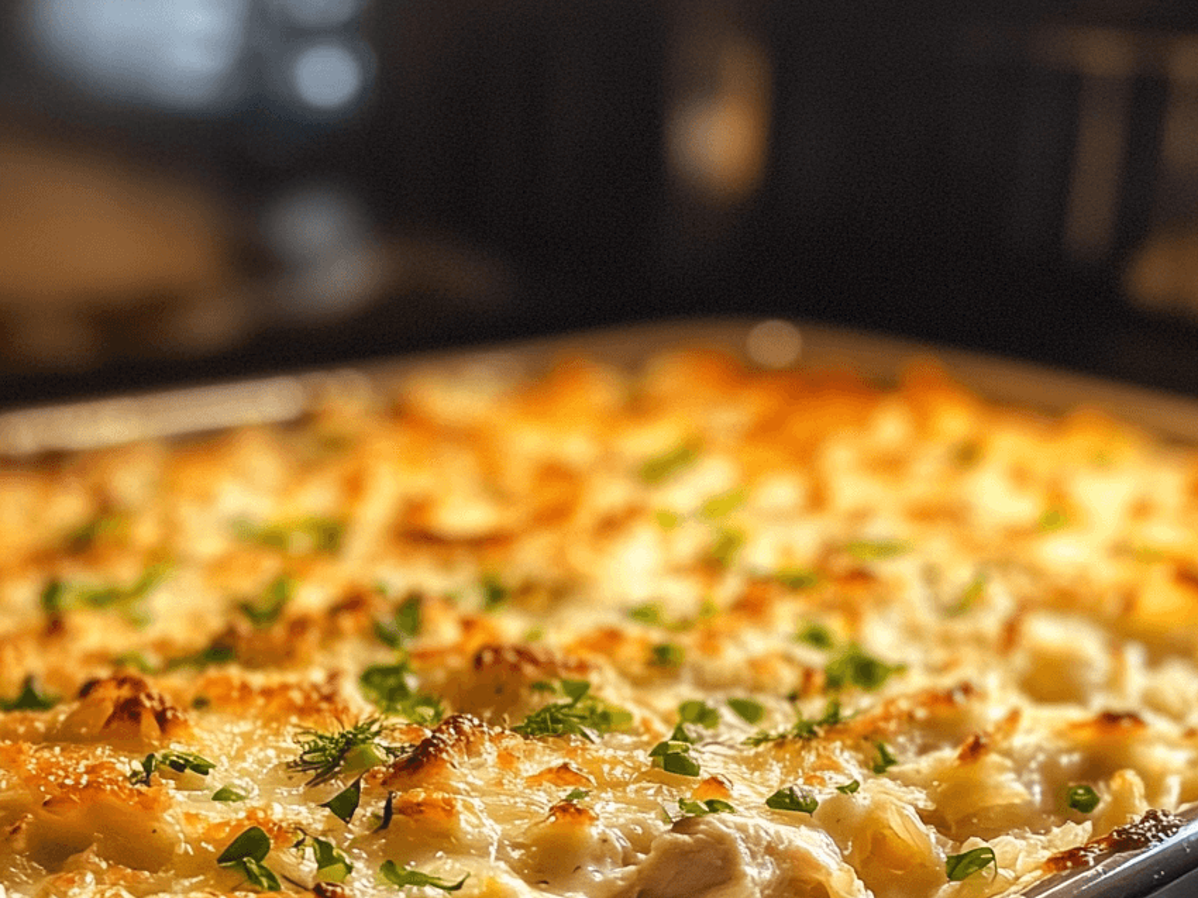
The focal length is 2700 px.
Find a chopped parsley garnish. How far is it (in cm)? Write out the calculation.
Pixel: (99, 592)
Edges: (41, 602), (165, 577)
Apparent size = √((165 − 41)² + (602 − 577)²) = 126 px
True size ≈ 2.3 cm
Distance from the camera = focal length × true size / apparent size = 2700 × 2.3 / 126 = 49.3 cm
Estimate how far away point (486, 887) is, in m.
0.384
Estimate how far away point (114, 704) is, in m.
0.425
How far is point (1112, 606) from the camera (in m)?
0.506
